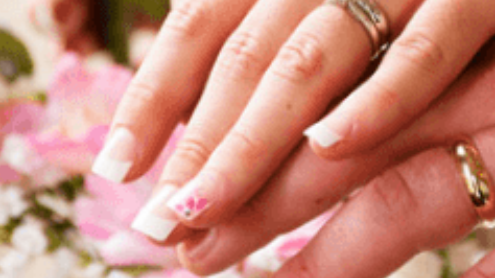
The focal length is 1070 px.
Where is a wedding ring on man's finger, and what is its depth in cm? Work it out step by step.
Position in the image: (477, 180)
Endpoints: (460, 141), (493, 224)
Size in pixels = √((493 - 460)² + (224 - 141)²) = 89 px
Physical size ≈ 2.3 cm
Distance = focal length × physical size / size in pixels = 1070 × 2.3 / 89 = 27.7 cm
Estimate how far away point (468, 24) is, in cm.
28.0
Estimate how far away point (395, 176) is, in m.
0.275
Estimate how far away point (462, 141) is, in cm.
27.8
